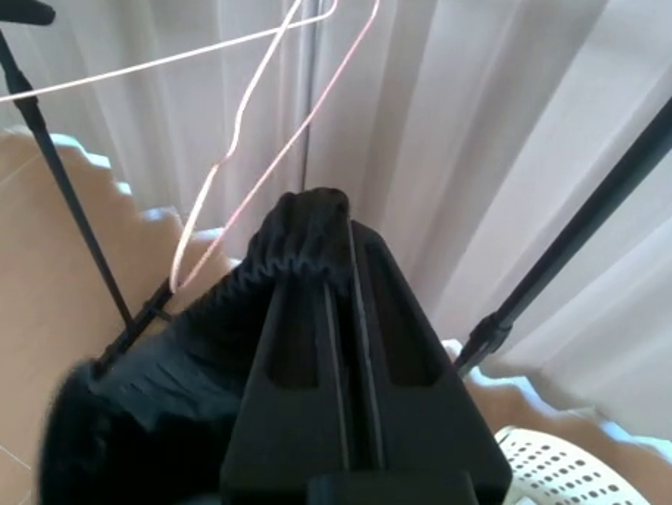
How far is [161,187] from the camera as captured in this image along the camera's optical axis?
1.539 meters

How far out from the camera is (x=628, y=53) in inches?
26.47

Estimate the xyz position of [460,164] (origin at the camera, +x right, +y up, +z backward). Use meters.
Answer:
(0.246, 0.175, -0.971)

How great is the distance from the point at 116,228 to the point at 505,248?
3.958 ft

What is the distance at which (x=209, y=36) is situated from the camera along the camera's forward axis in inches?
37.74

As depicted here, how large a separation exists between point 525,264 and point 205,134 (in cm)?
82.7

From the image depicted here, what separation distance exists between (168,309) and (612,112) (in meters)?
1.183

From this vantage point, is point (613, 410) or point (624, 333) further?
point (613, 410)

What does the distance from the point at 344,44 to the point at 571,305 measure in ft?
2.346

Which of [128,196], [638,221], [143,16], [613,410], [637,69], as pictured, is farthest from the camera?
[128,196]

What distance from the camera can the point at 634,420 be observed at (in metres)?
1.306

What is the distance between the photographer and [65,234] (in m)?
1.520

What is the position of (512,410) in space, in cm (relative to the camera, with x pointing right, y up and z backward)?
(49.2, -44.1, -136.9)

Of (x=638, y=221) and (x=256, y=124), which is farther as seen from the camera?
(x=256, y=124)

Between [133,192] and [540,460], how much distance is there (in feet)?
4.457

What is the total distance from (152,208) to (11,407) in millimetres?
736

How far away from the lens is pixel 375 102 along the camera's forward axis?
0.935 m

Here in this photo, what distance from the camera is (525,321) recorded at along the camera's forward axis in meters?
1.166

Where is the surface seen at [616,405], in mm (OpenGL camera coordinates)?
(728, -398, -1289)

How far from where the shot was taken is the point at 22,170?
1654 millimetres

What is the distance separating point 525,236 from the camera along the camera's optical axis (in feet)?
3.375

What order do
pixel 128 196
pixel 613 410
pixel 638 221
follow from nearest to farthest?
pixel 638 221 < pixel 613 410 < pixel 128 196

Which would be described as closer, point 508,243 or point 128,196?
point 508,243
